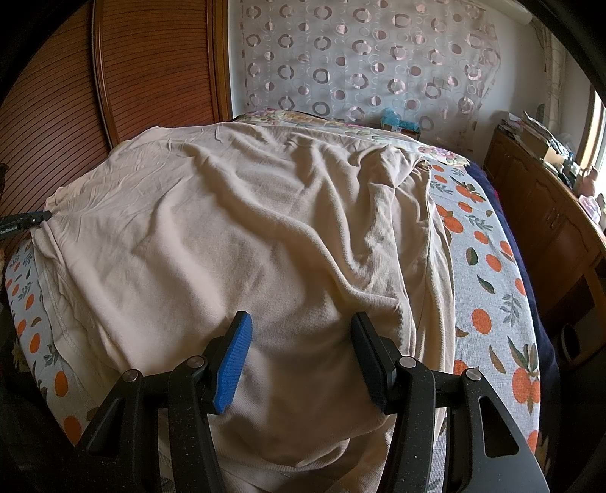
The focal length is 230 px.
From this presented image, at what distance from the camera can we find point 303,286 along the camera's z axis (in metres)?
0.132

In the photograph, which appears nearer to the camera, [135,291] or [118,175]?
[135,291]

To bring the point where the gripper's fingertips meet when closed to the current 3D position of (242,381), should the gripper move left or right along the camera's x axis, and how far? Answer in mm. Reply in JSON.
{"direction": "left", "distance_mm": 30}

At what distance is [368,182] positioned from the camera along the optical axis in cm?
20.5

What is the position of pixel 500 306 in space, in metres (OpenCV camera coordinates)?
(0.157, 0.039, 0.135)

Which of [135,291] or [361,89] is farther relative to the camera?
[361,89]

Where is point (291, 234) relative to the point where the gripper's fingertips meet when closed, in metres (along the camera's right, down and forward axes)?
(-0.008, -0.052, 0.023)

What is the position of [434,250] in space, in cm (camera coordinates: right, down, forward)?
(10.0, -0.6, 15.8)

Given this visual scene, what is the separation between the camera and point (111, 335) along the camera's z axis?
0.335ft

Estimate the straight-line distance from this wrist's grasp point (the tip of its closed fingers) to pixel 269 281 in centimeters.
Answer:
3.1

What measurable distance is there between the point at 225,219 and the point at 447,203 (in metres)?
0.228

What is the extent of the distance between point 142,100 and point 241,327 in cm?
103.6

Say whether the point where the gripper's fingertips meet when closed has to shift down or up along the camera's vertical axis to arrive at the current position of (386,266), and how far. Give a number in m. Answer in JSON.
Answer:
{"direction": "up", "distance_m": 0.031}

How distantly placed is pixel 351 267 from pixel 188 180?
0.620 ft

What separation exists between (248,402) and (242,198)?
146 millimetres

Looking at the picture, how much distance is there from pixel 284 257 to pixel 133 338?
10.9 centimetres

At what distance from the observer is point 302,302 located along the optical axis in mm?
126

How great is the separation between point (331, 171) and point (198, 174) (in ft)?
0.458

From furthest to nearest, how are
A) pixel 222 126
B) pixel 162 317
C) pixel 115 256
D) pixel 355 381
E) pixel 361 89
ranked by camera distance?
1. pixel 361 89
2. pixel 222 126
3. pixel 115 256
4. pixel 162 317
5. pixel 355 381

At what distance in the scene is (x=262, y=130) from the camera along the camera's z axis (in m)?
0.294

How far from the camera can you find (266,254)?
0.488ft

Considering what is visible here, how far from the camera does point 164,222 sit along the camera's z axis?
0.558ft

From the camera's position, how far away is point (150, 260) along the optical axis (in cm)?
14.5

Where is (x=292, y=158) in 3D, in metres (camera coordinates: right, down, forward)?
(-0.010, -0.107, 0.237)

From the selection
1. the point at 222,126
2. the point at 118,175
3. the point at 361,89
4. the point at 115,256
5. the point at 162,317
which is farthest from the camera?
the point at 361,89

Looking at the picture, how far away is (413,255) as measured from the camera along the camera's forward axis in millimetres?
154

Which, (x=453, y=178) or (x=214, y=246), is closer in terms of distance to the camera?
(x=214, y=246)
